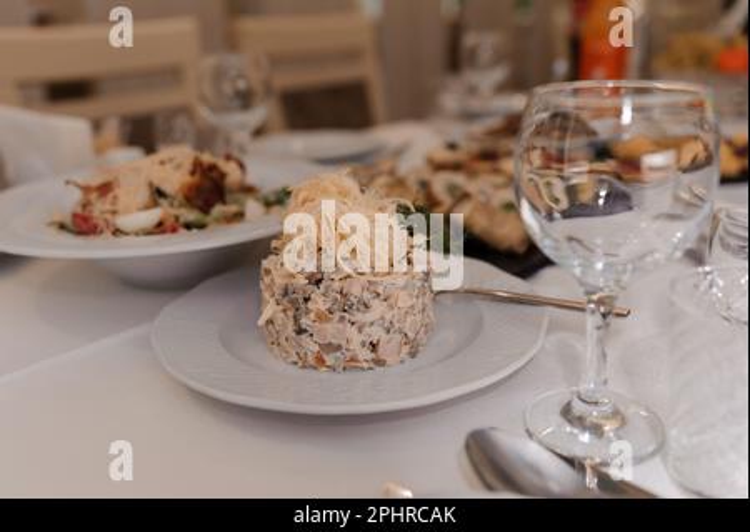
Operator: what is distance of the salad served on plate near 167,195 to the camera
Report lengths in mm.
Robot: Approximately 785 mm.
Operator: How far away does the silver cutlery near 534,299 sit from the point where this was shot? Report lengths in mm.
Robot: Depth: 679 mm.
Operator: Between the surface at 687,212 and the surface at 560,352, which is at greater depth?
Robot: The surface at 560,352, it's more distant.
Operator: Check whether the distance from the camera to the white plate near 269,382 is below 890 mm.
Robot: yes
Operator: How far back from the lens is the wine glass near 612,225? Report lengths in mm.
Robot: The depth is 574 mm.
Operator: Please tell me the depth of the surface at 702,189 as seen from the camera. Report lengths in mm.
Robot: Roughly 561 mm from the viewpoint.
